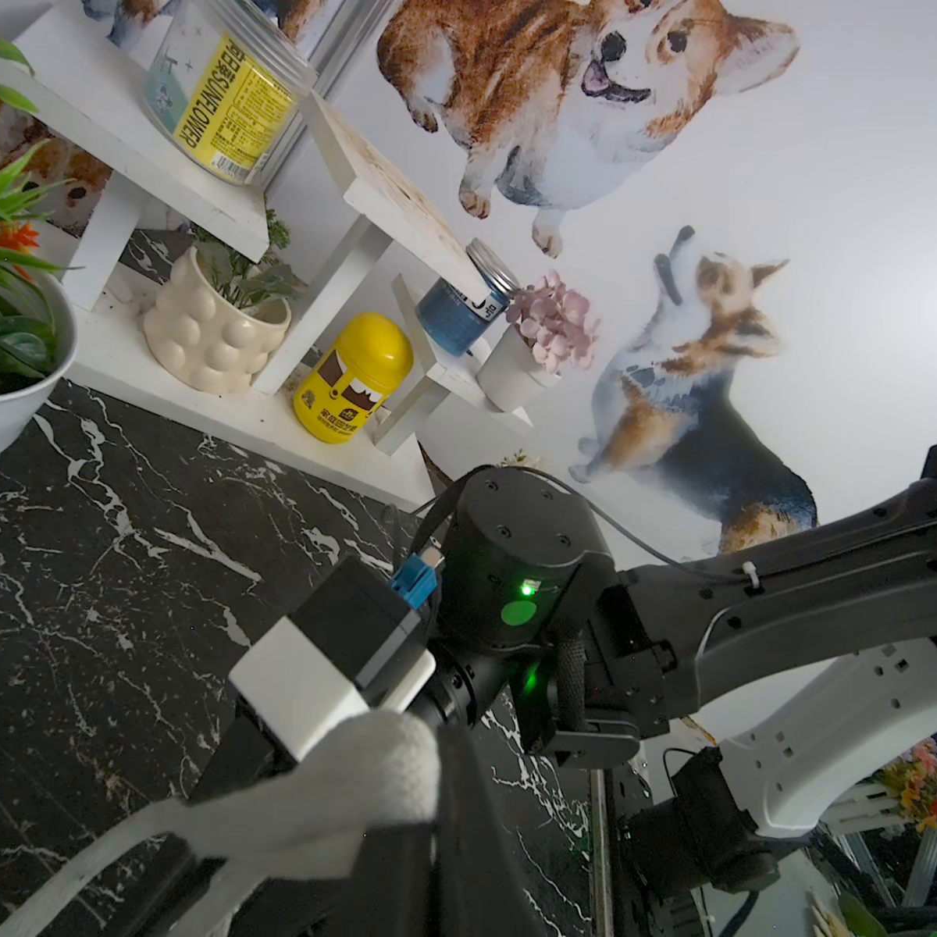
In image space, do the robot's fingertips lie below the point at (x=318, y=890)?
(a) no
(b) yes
(a) no
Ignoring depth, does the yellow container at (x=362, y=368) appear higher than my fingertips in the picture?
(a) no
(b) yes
(b) yes
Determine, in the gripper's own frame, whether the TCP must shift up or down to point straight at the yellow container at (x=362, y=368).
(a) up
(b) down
(b) down
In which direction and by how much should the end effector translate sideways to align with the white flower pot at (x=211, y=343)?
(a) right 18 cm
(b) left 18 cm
(b) left 18 cm
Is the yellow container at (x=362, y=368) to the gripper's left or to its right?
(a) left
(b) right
(a) left
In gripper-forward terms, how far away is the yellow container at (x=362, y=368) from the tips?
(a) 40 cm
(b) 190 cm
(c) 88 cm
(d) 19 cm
(a) 40 cm
